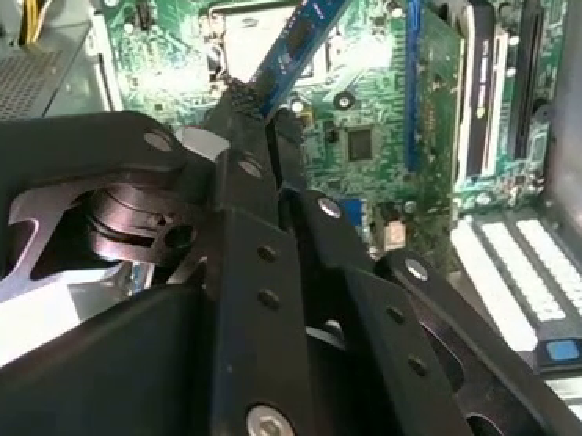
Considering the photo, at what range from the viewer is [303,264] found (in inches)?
4.44

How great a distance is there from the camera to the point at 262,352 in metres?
0.075

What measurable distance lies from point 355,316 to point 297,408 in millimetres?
27

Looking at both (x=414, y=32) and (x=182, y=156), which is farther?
(x=414, y=32)

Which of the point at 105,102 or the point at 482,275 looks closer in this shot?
the point at 105,102

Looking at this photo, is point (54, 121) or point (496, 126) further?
point (496, 126)

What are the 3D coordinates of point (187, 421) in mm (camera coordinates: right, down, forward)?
(-11, 22, 69)

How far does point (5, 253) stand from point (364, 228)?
13.07 inches

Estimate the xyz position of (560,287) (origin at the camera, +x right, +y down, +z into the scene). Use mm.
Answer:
(142, 36, 355)

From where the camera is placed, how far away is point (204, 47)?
326mm

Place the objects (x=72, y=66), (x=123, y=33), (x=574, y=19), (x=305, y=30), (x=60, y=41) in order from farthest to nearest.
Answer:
(x=574, y=19)
(x=123, y=33)
(x=60, y=41)
(x=72, y=66)
(x=305, y=30)

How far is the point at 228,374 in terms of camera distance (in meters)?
0.069

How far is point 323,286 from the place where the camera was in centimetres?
10.6

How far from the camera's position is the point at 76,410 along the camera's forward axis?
2.44 inches

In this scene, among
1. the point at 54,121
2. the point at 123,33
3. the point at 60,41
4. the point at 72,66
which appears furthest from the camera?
the point at 123,33

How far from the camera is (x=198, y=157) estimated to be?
0.123 metres

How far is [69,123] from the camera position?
3.96 inches

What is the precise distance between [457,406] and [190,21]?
276 mm

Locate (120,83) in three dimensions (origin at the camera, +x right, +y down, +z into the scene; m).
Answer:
(-0.096, -0.075, 0.336)

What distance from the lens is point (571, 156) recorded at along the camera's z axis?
371 mm

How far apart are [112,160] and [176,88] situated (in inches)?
9.91

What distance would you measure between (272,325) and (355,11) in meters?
0.277

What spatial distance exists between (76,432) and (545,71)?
0.356 metres
